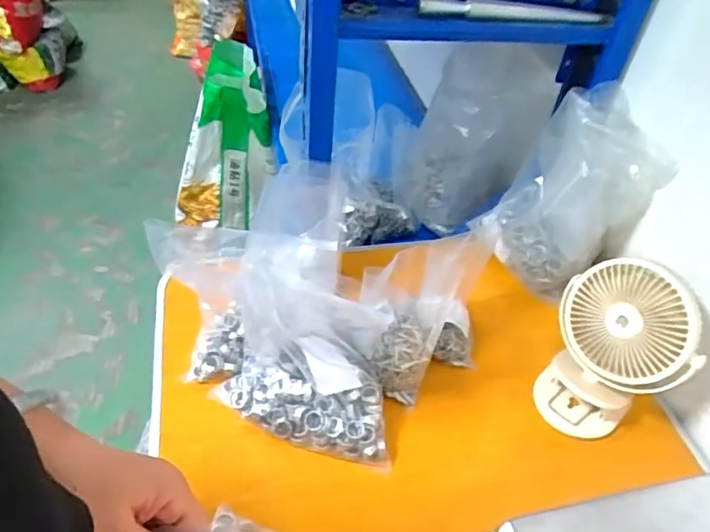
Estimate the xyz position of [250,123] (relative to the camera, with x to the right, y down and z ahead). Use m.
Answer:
(-0.247, -0.338, 1.269)

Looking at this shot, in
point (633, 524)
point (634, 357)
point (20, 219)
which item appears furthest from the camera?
point (20, 219)

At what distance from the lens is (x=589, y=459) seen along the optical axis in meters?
0.590

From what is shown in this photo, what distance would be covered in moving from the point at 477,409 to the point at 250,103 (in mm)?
897

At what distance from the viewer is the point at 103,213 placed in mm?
1902

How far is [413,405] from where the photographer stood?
629mm

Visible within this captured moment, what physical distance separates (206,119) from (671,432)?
3.653 feet

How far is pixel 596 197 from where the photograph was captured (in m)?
0.670

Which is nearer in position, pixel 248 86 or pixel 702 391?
pixel 702 391

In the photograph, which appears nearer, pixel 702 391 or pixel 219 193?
pixel 702 391

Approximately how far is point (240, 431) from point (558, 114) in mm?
564

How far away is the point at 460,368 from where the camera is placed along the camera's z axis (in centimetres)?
66.8

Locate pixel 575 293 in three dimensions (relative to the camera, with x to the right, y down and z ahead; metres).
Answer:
(0.255, 0.031, 0.617)

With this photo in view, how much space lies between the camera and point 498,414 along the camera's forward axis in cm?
62.6

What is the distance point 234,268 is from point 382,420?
0.242 m

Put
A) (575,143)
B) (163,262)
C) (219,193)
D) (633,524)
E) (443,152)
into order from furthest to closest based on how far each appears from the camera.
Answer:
1. (219,193)
2. (443,152)
3. (575,143)
4. (163,262)
5. (633,524)

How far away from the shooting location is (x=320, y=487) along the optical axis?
1.804ft

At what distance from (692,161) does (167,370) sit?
25.74 inches

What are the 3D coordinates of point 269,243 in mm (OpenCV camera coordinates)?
(-79, -21, 499)

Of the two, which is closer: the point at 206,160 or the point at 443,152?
the point at 443,152

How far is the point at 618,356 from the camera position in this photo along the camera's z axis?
58.7 centimetres

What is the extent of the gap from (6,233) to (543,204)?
176.5 cm

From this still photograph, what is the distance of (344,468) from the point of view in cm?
56.6
